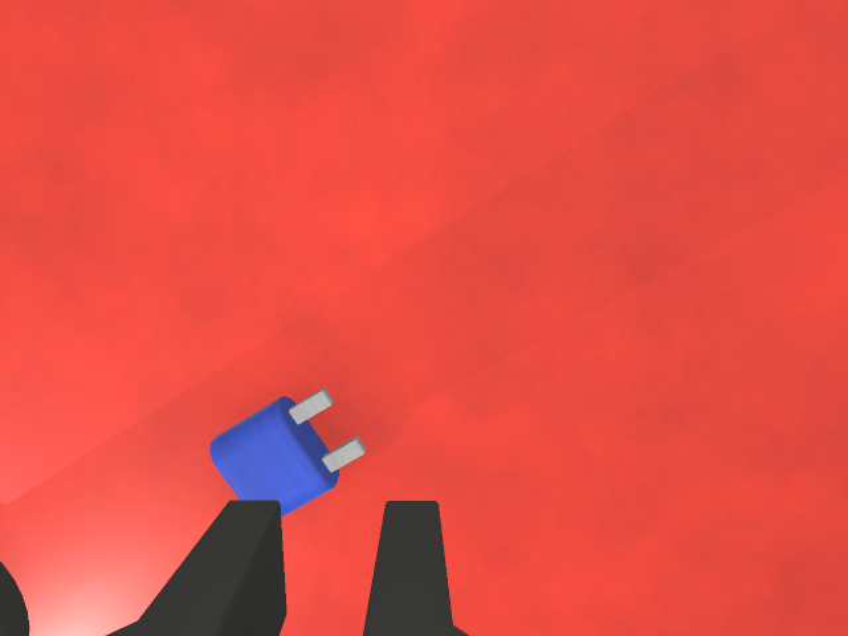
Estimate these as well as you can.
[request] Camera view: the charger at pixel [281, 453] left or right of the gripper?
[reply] left
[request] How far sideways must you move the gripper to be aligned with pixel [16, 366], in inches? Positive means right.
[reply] -5.9
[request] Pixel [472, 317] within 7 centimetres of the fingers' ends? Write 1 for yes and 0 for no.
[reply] 0
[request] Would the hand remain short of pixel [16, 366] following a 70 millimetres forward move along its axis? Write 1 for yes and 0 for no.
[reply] 1
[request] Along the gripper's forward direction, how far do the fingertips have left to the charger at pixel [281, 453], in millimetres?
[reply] 140
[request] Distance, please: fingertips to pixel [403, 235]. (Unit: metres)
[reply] 0.161
